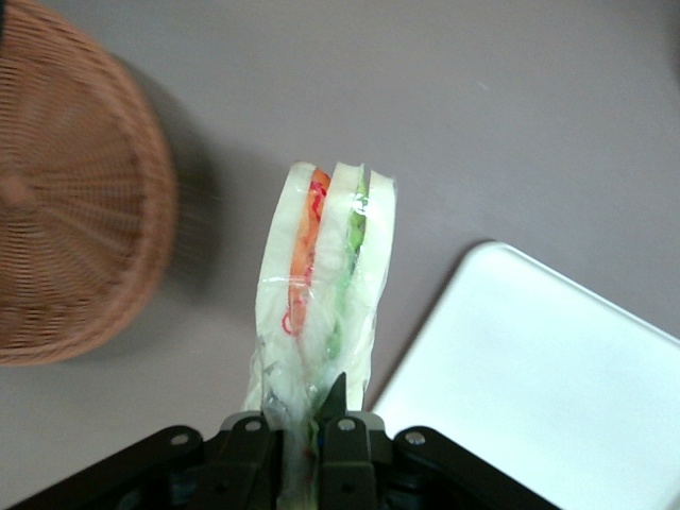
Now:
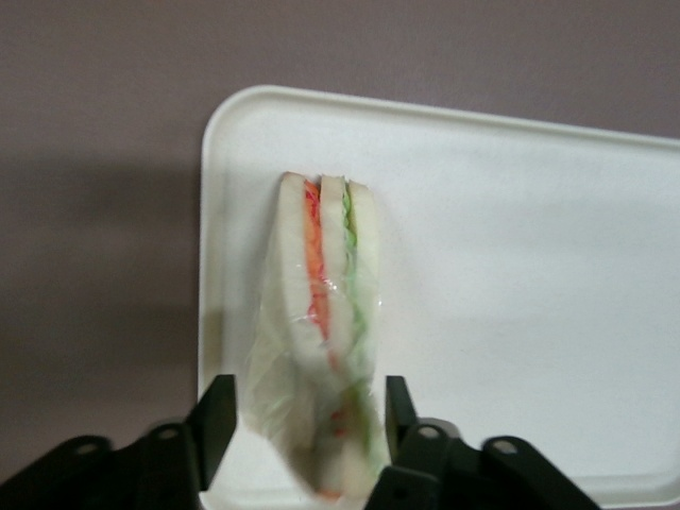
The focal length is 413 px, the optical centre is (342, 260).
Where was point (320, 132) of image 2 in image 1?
[521, 273]
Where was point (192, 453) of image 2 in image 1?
on the gripper
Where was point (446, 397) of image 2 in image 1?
[515, 441]
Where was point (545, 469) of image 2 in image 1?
on the gripper
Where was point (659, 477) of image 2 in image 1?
out of view
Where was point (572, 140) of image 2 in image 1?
[647, 329]
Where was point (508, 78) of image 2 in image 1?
[627, 284]
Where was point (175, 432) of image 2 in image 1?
on the gripper
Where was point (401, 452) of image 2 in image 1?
on the gripper
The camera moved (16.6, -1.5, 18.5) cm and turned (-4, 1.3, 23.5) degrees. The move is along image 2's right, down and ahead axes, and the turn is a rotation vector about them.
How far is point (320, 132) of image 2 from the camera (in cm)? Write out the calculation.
Match in image 1: (521, 273)
Lens distortion: small
With the camera's turn undone = (521, 273) rotated by (4, -1.3, -23.5) degrees = (496, 175)
Shift in x = 496 − 320 = 176 px
Pixels from centre = 496 − 342 = 154 px
Depth = (focal length × move right − pixels from centre × move ahead) / shift = (413 × 16.6 − 154 × 18.5) / 176 = (6855.8 − 2849) / 176 = 4006.8 / 176 = 22.8 cm
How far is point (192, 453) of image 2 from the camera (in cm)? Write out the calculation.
Match in image 1: it moves with the camera, so can't triangulate
Depth ≈ 10.5 cm
